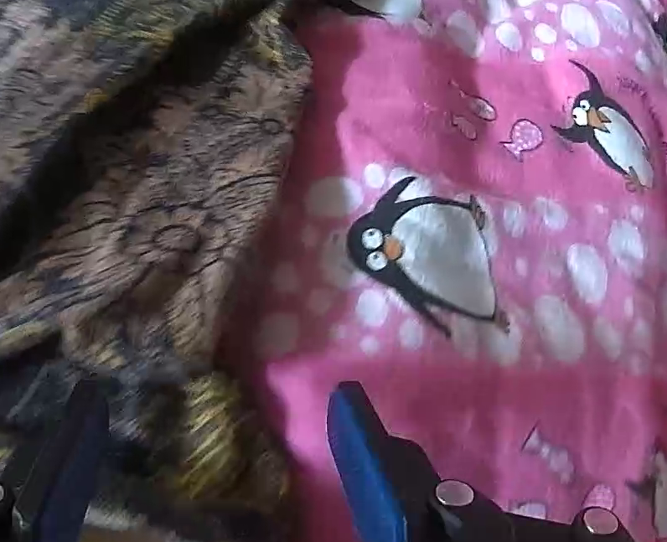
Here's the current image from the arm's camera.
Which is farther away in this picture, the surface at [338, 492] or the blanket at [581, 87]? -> The blanket at [581, 87]
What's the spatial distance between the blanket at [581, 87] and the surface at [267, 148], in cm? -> 14.3 centimetres
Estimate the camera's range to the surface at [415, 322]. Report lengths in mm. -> 155 millimetres
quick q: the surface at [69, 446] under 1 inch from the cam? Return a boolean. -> False
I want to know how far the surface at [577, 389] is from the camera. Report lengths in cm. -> 15.7 centimetres
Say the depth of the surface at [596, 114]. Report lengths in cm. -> 19.7 centimetres
